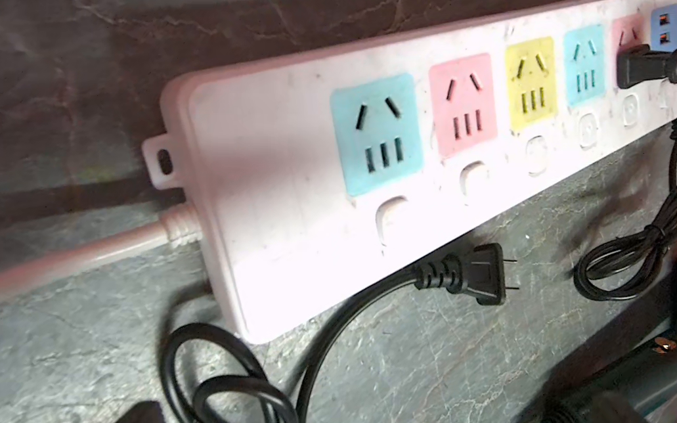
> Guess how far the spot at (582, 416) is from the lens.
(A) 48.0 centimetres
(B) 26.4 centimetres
B
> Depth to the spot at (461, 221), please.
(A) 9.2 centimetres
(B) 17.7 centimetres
B
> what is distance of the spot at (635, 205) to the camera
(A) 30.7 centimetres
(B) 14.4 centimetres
A
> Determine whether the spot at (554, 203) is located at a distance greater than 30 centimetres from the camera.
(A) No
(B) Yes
A
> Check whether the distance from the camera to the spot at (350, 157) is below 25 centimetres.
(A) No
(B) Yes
B
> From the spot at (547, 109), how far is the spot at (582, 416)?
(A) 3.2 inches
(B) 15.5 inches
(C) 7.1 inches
C
